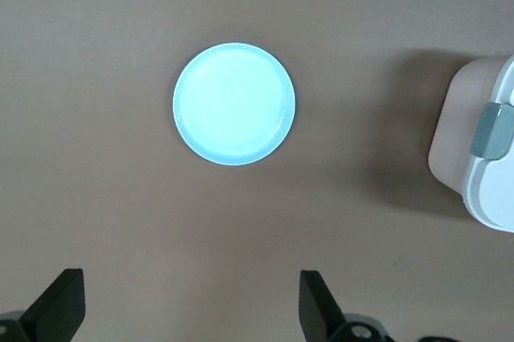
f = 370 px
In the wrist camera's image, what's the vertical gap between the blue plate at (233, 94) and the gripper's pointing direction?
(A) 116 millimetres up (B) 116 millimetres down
A
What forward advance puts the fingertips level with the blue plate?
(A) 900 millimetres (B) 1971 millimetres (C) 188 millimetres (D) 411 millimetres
D
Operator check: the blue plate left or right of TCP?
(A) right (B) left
A
